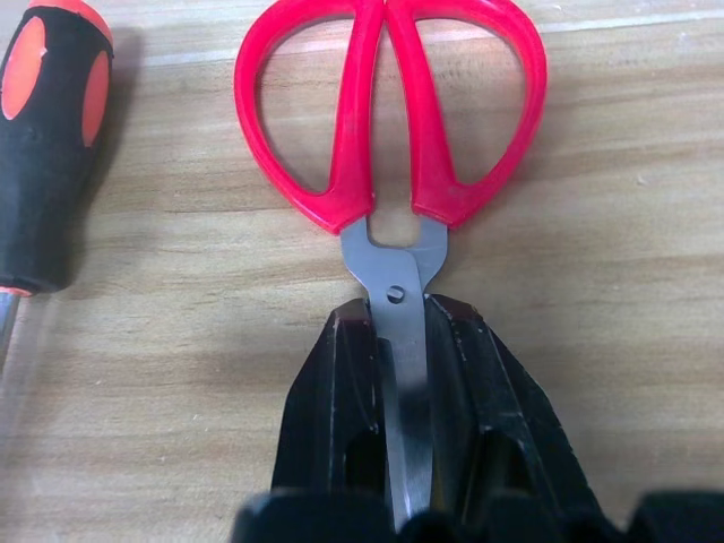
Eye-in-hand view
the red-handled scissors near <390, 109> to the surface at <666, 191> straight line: 77 millimeters.
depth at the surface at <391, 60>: 133 millimeters.
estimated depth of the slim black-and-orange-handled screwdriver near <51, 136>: 112 millimeters.
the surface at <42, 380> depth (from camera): 110 millimeters.
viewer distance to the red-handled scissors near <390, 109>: 127 millimeters.
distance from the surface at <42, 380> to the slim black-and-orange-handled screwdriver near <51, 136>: 62 millimeters.
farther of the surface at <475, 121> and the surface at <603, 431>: The surface at <475, 121>.
